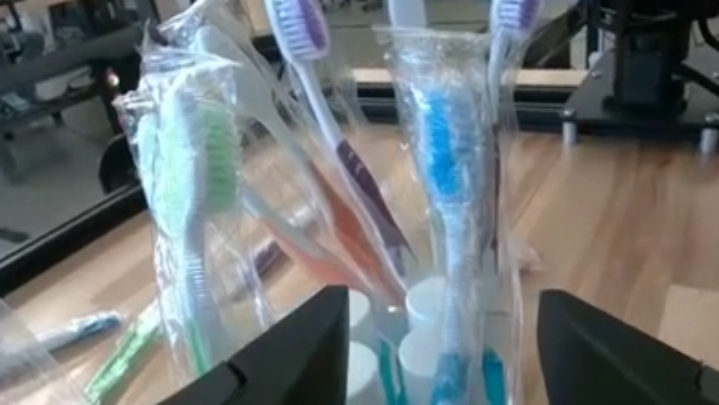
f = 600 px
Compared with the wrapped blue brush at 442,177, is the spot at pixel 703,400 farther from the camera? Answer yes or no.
no
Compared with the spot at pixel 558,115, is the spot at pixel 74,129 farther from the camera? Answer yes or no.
yes
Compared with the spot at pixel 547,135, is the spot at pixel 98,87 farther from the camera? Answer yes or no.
yes
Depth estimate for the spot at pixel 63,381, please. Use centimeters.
33.1 cm
